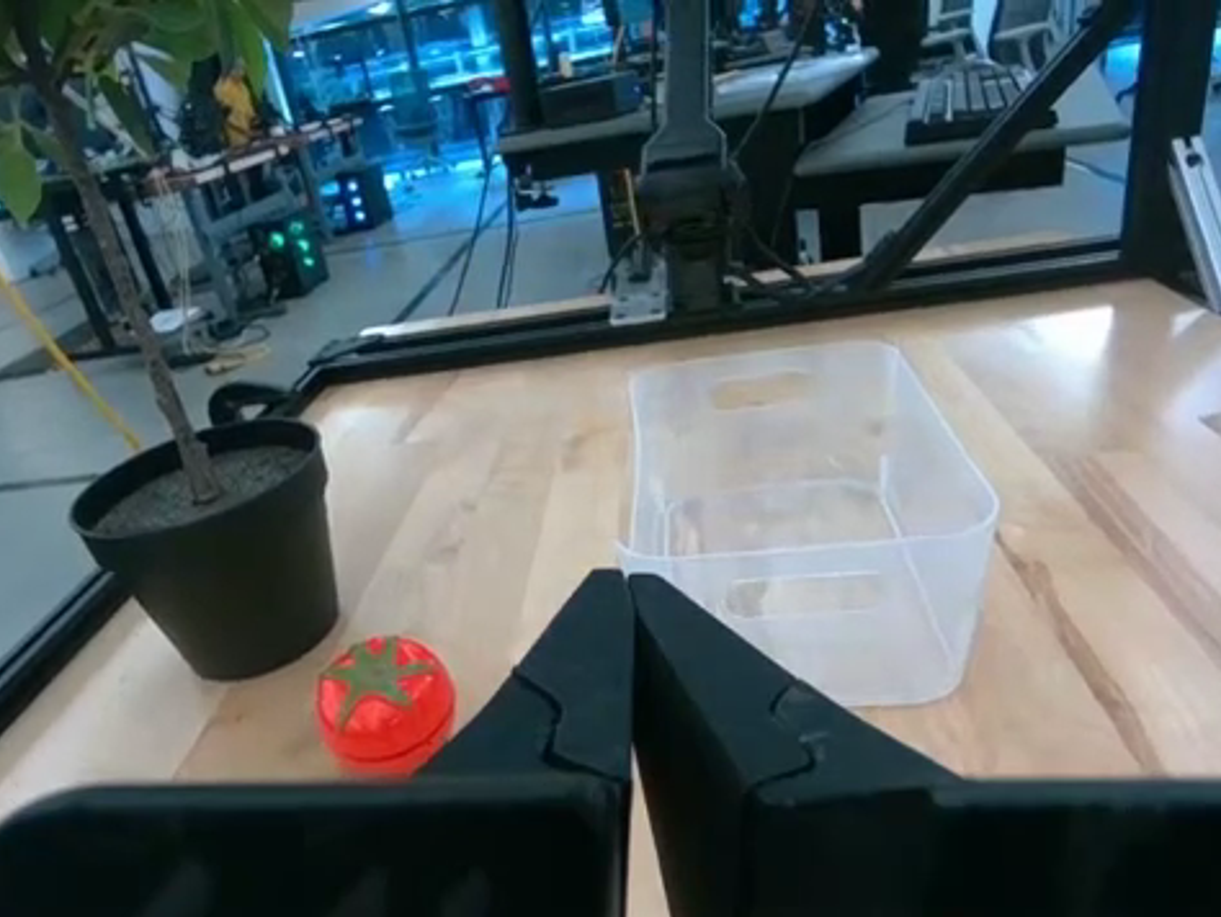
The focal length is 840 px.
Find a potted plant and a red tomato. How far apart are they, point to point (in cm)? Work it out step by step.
Potted plant: at (199, 519), depth ≈ 35.6 cm
Red tomato: at (382, 683), depth ≈ 32.6 cm
Difference across the image ≈ 10.5 cm
Depth difference = 35.6 − 32.6 = 3.0 cm
Straight-line distance = √(difference across the image² + depth difference²) = √(10.5² + 3.0²) = 10.9 cm
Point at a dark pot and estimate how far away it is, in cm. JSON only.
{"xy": [227, 575], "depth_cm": 37.6}
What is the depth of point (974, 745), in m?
0.300
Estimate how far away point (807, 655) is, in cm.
30.6
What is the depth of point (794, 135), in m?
1.017
